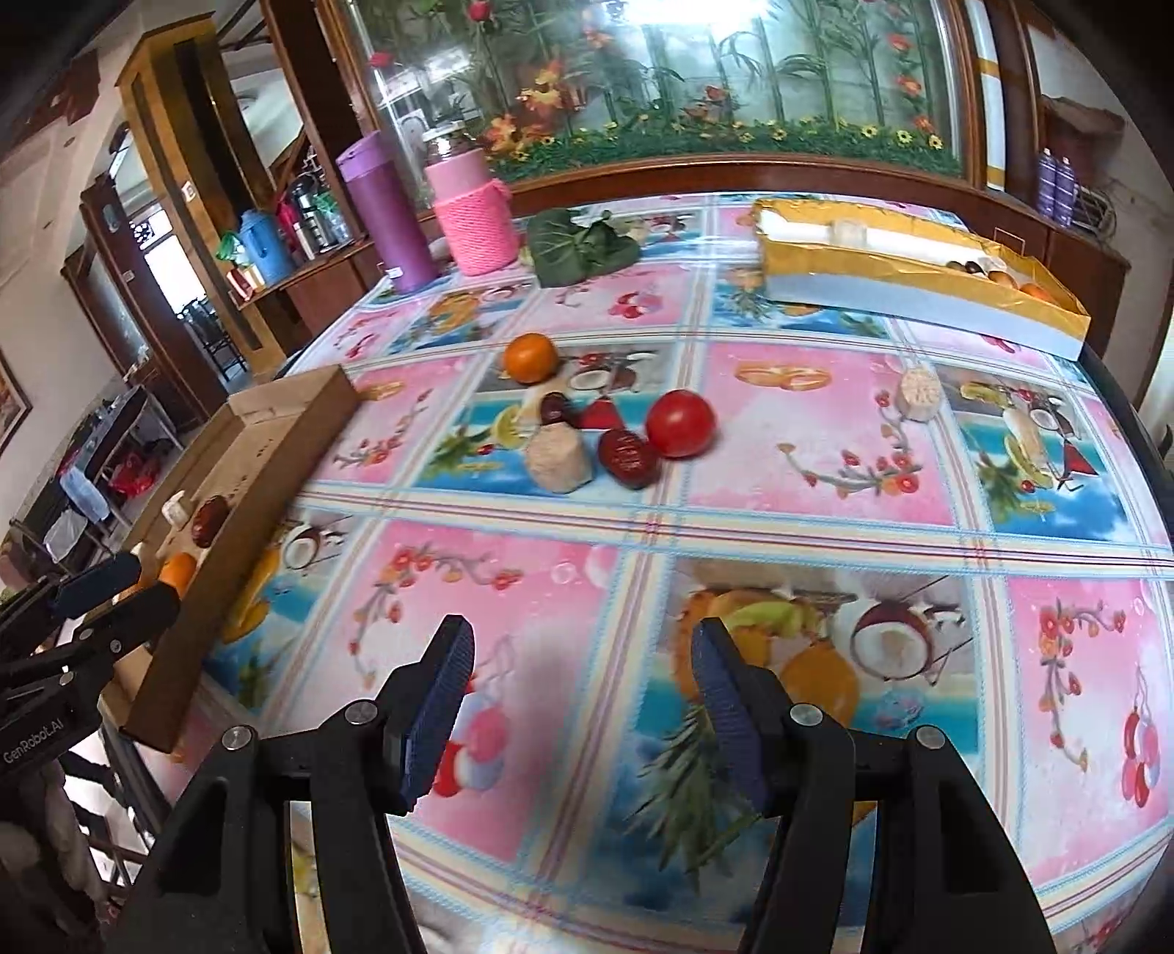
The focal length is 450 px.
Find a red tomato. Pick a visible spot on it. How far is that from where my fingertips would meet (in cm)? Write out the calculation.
Where the fingertips would meet: at (583, 630), depth ≈ 12.9 cm
Red tomato: at (681, 423), depth ≈ 18.6 cm
Ahead = object depth − fingertip depth = 18.6 − 12.9 = 5.7 cm
Right of the fingertips ≈ 4.2 cm
Down from the fingertips ≈ -7.2 cm
Distance = √(ahead² + right² + down²) = √(5.7² + 4.2² + (-7.2)²) = 10.1 cm
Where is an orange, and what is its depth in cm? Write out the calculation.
Location: (530, 357)
Edge pixels: (503, 370), (557, 349)
Apparent size = √((557 − 503)² + (370 − 349)²) = 58 px
Physical size ≈ 3.5 cm
Depth = focal length × physical size ÷ apparent size = 450 × 3.5 ÷ 58 = 27.2 cm
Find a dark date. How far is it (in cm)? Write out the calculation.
Location: (628, 458)
Edge pixels: (603, 433), (654, 483)
Apparent size = √((654 − 603)² + (483 − 433)²) = 71 px
Physical size ≈ 3.2 cm
Depth = focal length × physical size ÷ apparent size = 450 × 3.2 ÷ 71 = 20.3 cm
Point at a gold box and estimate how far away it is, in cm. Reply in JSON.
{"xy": [918, 287], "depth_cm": 21.1}
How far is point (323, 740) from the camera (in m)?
0.062
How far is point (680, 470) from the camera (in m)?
0.198
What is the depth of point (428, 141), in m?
0.340
